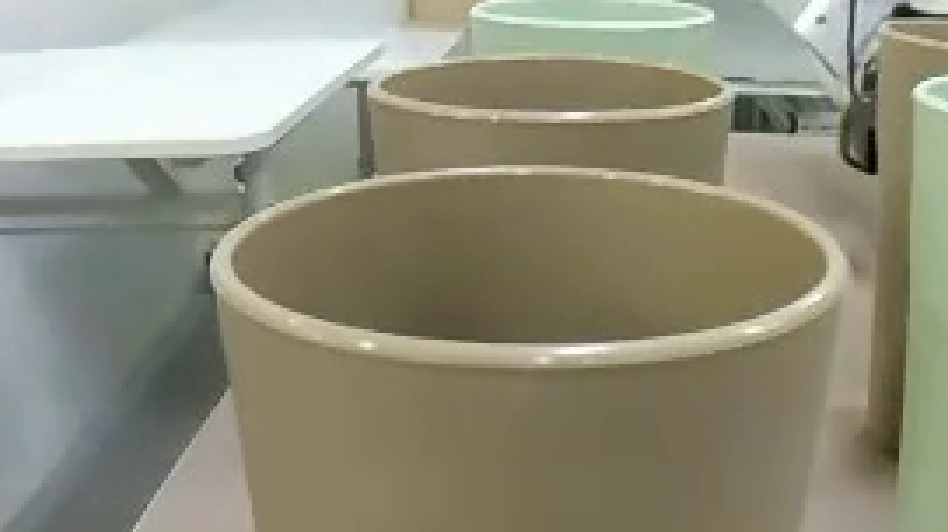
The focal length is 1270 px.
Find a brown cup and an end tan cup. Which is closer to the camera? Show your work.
Brown cup: at (673, 124), depth ≈ 26.9 cm
End tan cup: at (533, 386), depth ≈ 13.5 cm
Compare the depths: 13.5 < 26.9
Closer to the camera: end tan cup
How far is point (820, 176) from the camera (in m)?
0.862
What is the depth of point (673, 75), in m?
0.314
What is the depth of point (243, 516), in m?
0.430
